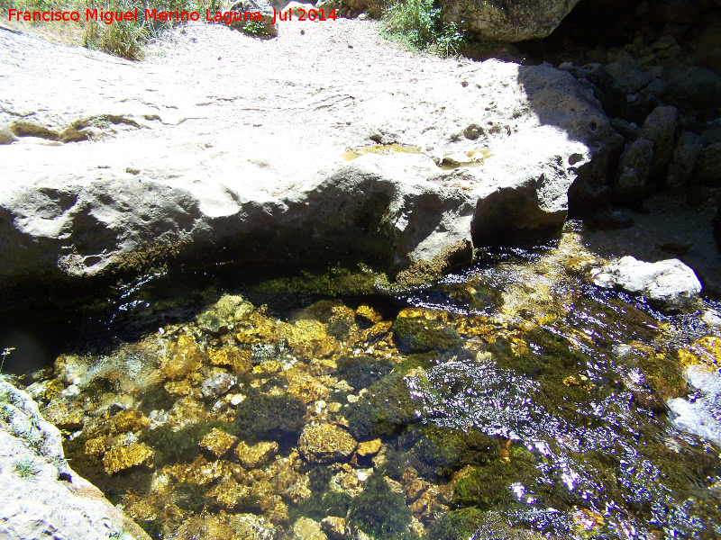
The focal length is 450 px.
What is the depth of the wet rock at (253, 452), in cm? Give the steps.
Opposite edges: (234, 450), (278, 450)
Real span: about 29.4 cm
Span in pixels = 278 - 234 = 44 px
Depth = focal length * real span / span in pixels = 450 * 29.4 / 44 = 300.7 cm
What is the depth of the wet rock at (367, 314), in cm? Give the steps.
Opposite edges: (357, 308), (380, 321)
Real span: about 23.4 cm
Span in pixels = sqrt((380 - 357)^2 + (321 - 308)^2) = 26 px
Depth = focal length * real span / span in pixels = 450 * 23.4 / 26 = 405.0 cm
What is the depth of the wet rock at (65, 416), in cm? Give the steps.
Opposite edges: (41, 411), (84, 419)
Real span: about 30.2 cm
Span in pixels = sqrt((84 - 41)^2 + (419 - 411)^2) = 44 px
Depth = focal length * real span / span in pixels = 450 * 30.2 / 44 = 308.9 cm
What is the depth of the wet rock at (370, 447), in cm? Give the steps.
Opposite edges: (356, 450), (380, 445)
Real span: about 16.8 cm
Span in pixels = sqrt((380 - 356)^2 + (450 - 445)^2) = 25 px
Depth = focal length * real span / span in pixels = 450 * 16.8 / 25 = 302.4 cm
